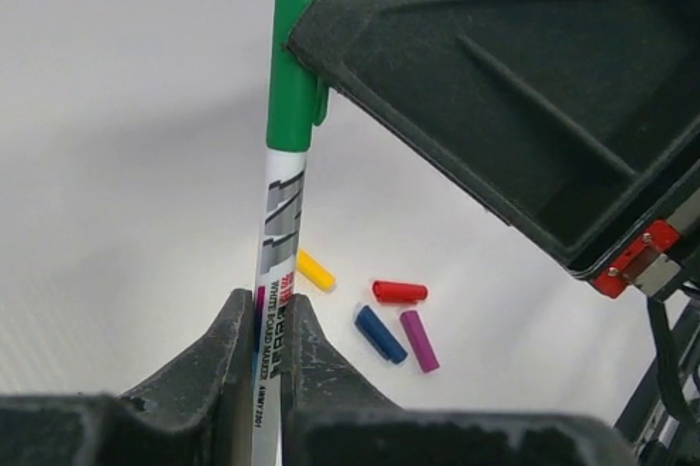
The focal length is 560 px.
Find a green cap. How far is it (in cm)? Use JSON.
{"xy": [296, 97], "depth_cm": 12.5}
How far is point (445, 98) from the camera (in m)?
0.120
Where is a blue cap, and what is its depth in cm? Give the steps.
Location: (370, 323)
Endpoints: (359, 312), (400, 362)
Size in pixels = √((400 - 359)² + (362 - 312)²) = 65 px
Physical size ≈ 4.1 cm
Distance = focal length × physical size / size in pixels = 560 × 4.1 / 65 = 35.3 cm
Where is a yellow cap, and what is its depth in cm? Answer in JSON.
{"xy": [322, 279], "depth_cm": 35.6}
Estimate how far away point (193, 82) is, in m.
0.393
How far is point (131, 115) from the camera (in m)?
0.357
